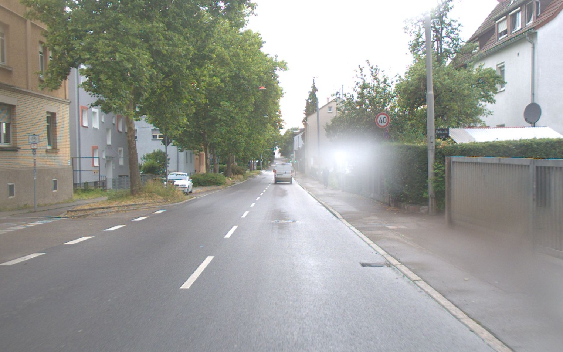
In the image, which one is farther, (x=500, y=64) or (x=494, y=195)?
(x=500, y=64)

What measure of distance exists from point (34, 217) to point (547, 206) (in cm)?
1775

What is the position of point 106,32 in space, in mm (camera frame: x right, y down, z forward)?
(-6487, -5081, 22303)

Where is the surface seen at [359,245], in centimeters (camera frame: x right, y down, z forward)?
(165, 141, 1259)

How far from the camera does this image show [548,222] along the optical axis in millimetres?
9998

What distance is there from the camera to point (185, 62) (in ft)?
84.5

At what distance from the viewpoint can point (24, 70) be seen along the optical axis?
90.1 feet

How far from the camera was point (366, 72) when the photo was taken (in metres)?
32.3

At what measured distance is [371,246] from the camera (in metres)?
12.6

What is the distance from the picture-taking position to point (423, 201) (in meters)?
19.8

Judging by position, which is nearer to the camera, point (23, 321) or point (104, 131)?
point (23, 321)

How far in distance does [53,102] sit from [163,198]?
864 cm

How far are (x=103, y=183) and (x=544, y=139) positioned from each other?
125ft

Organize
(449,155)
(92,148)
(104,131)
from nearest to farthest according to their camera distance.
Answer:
(449,155) < (92,148) < (104,131)

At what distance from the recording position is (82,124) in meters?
43.6

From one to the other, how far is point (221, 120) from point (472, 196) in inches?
1471

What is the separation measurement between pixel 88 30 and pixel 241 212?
826cm

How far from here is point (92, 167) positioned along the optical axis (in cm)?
4570

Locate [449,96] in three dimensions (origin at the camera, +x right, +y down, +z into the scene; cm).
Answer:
(663, -298, 2338)

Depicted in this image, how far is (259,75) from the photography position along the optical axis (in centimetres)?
5036

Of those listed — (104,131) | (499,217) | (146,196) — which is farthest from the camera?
(104,131)

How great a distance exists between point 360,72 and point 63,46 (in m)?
16.6

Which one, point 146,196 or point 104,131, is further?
point 104,131
